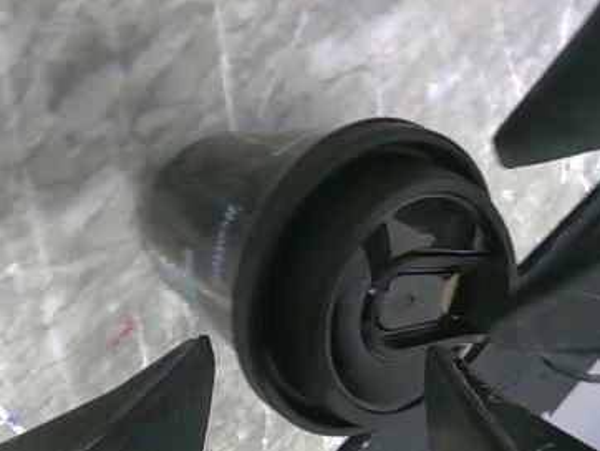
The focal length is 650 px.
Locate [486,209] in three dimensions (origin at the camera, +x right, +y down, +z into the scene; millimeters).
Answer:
(51, -4, 175)

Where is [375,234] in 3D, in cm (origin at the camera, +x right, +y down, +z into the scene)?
(1.8, 0.2, 15.7)

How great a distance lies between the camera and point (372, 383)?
0.554ft

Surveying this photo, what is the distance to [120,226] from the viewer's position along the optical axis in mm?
237

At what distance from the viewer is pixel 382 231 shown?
15.8 centimetres

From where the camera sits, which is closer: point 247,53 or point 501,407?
point 501,407

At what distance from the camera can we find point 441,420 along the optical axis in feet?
0.392

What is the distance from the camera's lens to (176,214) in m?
0.212

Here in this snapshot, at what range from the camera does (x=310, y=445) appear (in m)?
0.315

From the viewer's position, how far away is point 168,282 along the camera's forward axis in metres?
0.237

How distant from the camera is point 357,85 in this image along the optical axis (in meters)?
0.287

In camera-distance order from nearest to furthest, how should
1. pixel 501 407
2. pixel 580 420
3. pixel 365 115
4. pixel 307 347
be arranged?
1. pixel 501 407
2. pixel 307 347
3. pixel 365 115
4. pixel 580 420

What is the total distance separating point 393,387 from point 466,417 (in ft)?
0.259

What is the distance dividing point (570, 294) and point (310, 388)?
2.61 inches

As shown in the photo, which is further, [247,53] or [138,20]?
[247,53]

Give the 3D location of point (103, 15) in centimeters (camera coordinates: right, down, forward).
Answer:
(-6.3, -6.8, 22.1)

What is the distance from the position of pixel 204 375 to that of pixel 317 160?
58 mm

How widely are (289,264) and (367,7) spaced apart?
163mm

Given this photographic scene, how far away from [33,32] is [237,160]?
76mm

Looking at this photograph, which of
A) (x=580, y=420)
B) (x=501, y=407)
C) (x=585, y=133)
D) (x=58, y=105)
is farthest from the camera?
(x=580, y=420)

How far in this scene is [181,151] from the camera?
0.800 feet

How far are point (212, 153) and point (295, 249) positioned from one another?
73 mm

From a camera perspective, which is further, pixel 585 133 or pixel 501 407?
pixel 585 133
